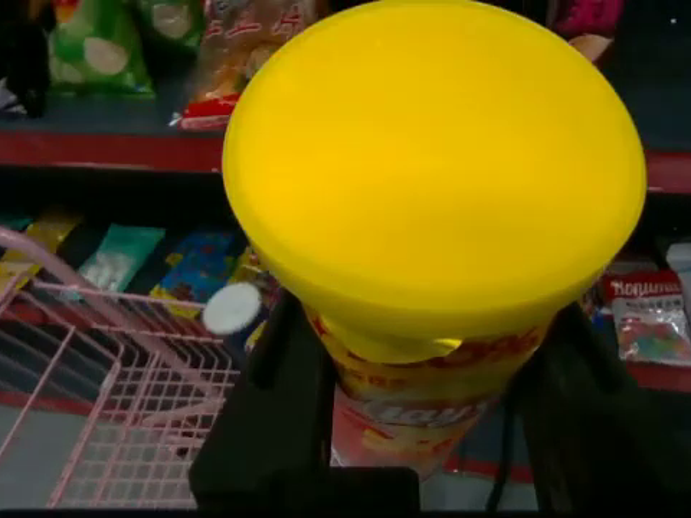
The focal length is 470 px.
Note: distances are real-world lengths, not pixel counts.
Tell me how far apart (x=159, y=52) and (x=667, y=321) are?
931mm

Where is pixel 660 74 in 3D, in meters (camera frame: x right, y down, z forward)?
(0.390, -0.230, 0.545)

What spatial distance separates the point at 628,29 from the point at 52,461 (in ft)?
5.343

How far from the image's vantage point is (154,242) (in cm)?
106.7

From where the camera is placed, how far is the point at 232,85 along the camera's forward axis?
579mm

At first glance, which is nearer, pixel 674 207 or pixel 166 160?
pixel 166 160

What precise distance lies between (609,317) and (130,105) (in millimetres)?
836

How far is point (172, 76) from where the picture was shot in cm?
73.9

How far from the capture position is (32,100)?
0.731 meters

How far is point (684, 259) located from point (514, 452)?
55.9 centimetres

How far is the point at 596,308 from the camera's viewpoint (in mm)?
779

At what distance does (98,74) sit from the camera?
2.347ft

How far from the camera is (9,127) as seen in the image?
0.698 m

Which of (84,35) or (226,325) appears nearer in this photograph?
(226,325)

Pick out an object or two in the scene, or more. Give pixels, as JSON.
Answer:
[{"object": "red can", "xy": [426, 389]}, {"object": "yellow lid", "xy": [426, 171]}]

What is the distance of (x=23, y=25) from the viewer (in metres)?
0.727

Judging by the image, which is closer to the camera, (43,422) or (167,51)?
(167,51)

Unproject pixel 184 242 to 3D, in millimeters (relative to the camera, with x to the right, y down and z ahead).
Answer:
(-347, -37, 1051)
